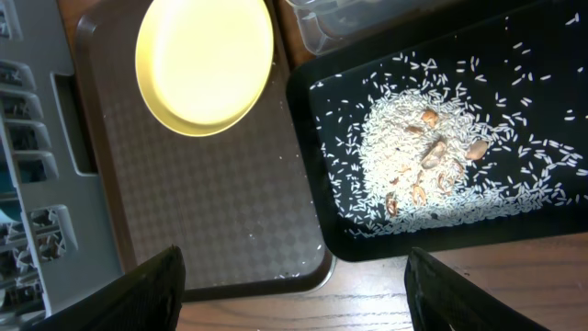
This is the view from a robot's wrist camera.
With x increasing rightward, is the step dx from the black tray at 434,32 to the image centre positive?
no
Left or right: which direction should I push the black tray at 434,32 to close its gap with the photo's centre line?
left
